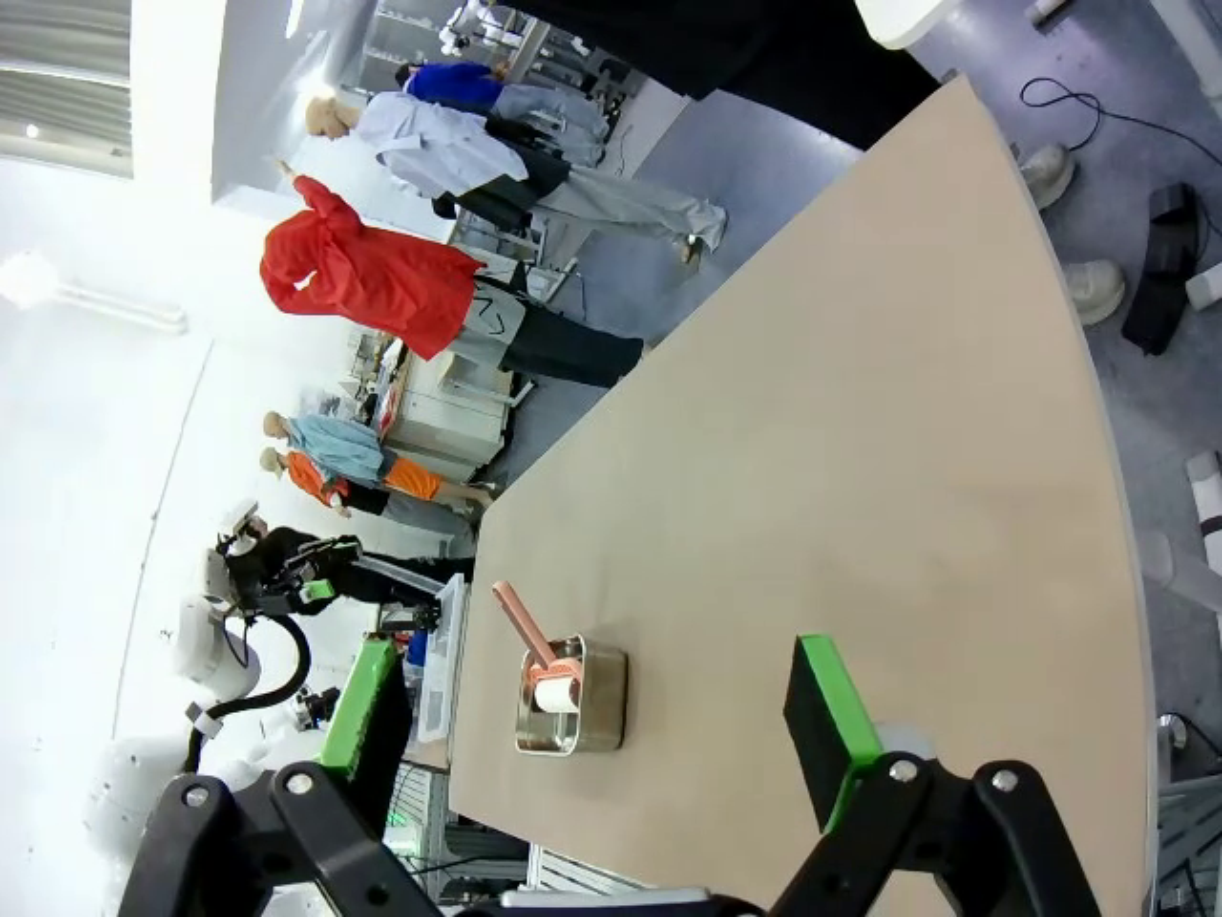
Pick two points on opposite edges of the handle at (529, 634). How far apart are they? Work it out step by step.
Real size ≈ 10.7 cm
Edge pixels: (498, 581), (548, 665)
Size in pixels = √((548 − 498)² + (665 − 581)²) = 98 px
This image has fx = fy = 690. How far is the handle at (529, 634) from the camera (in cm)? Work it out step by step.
Distance from the camera = focal length × real size / size in pixels = 690 × 10.7 / 98 = 75.3 cm
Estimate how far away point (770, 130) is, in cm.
240.8
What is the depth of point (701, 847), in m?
0.507
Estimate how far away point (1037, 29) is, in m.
1.250
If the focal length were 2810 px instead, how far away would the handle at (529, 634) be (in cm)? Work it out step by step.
Distance from the camera = focal length × real size / size in pixels = 2810 × 10.7 / 98 = 306.8 cm
